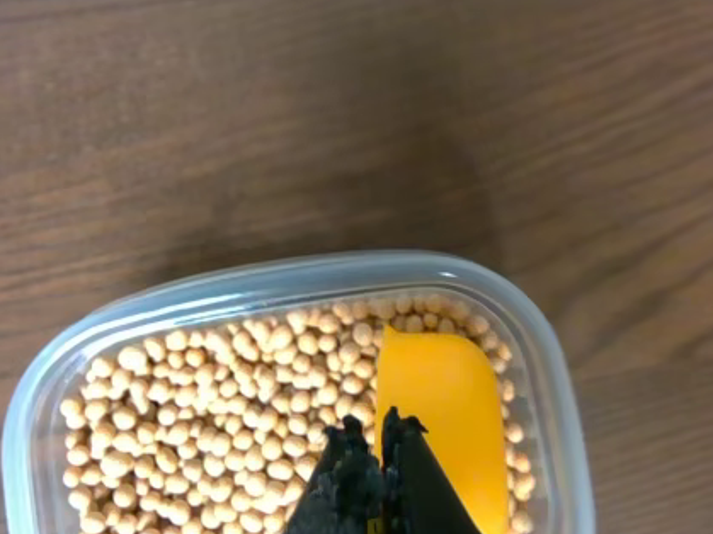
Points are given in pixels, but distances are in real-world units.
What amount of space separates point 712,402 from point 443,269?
0.494ft

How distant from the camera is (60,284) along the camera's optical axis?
227 mm

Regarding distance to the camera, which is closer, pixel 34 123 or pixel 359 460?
pixel 359 460

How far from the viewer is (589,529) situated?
15.1 cm

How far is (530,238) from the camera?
23.3cm

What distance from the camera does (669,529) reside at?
22.2 cm

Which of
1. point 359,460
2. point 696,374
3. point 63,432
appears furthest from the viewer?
point 696,374

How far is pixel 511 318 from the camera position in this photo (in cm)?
16.1

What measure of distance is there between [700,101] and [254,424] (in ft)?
0.755

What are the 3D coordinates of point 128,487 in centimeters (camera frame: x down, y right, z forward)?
(6.7, -6.9, 16.7)

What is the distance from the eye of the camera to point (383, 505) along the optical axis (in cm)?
7.2

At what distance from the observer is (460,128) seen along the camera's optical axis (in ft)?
0.777

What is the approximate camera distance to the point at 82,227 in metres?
0.229

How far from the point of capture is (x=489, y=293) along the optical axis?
162 millimetres

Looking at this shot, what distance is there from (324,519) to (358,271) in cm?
9.7

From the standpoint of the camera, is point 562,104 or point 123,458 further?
point 562,104

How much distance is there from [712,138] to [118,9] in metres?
0.264

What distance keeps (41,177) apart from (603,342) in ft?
0.803

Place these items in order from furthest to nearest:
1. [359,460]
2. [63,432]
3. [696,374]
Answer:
[696,374], [63,432], [359,460]

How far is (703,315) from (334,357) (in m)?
0.164

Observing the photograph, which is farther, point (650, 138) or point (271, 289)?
point (650, 138)

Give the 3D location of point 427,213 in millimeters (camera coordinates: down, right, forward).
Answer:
(-22, 30, 233)

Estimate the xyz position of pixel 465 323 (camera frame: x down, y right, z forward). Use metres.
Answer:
(0.018, 0.034, 0.172)
